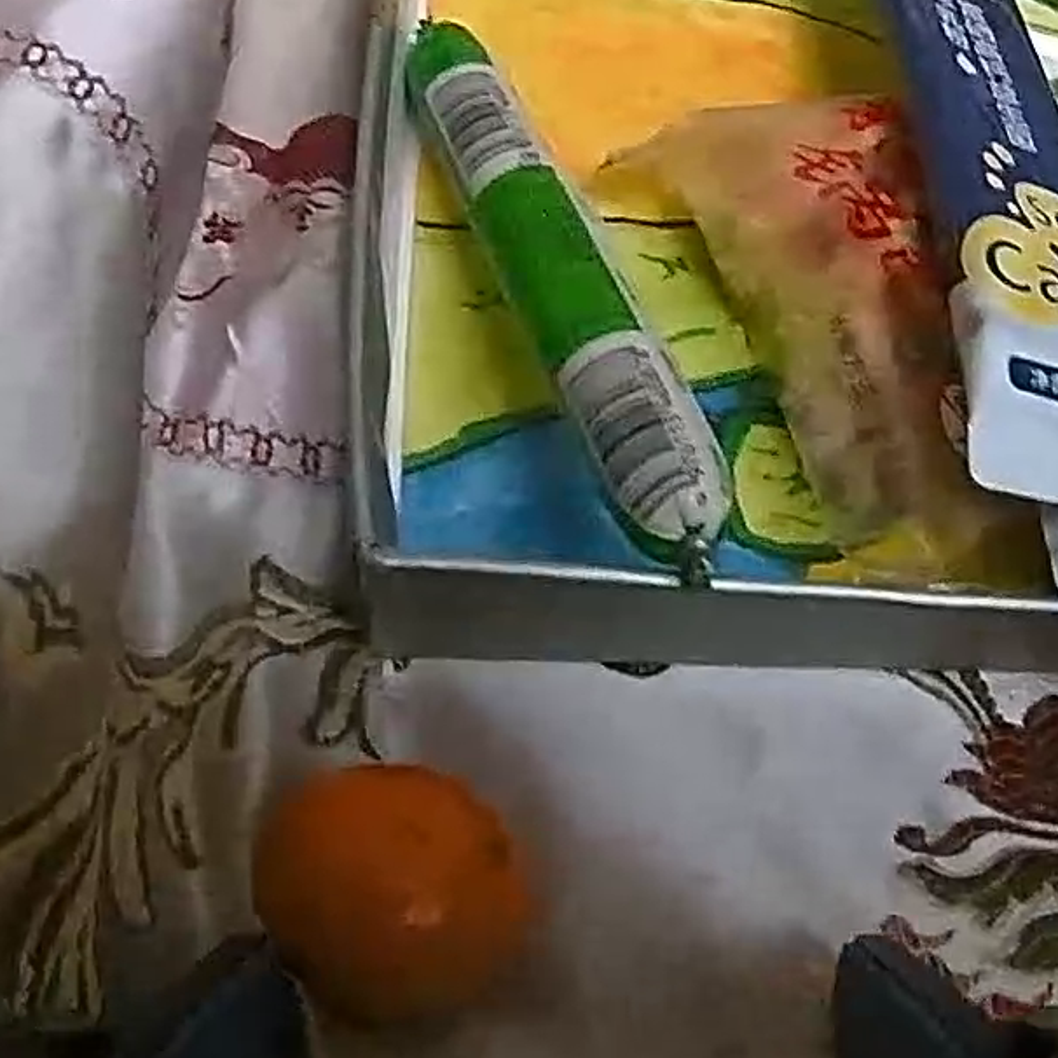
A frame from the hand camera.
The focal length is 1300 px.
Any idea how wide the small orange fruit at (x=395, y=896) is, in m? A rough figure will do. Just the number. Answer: 0.03
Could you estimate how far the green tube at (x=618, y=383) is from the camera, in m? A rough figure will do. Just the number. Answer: 0.18
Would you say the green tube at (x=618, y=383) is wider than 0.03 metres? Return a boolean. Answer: False
